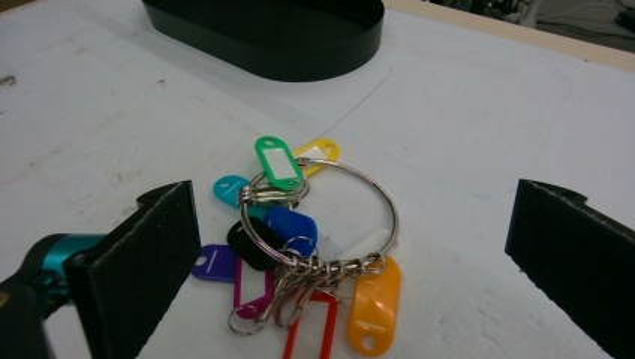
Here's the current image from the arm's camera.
Input: Would you say the point at (376, 27) lies more than 54 cm from where the camera is?
Options: Yes | No
Output: No
Input: Would you say the point at (303, 247) lies more than 30 cm from where the camera is?
Options: No | Yes
Output: No
Input: Would you say the point at (412, 111) lies more than 40 cm from where the camera is?
Options: Yes | No
Output: No
Input: Would you say the point at (471, 198) lies more than 30 cm from where the camera is?
Options: Yes | No
Output: No
Input: Would you say the point at (435, 268) lies more than 35 cm from where the camera is?
Options: Yes | No
Output: No
Input: Would you say the point at (456, 192) lies more than 10 cm from where the camera is?
Options: Yes | No
Output: Yes
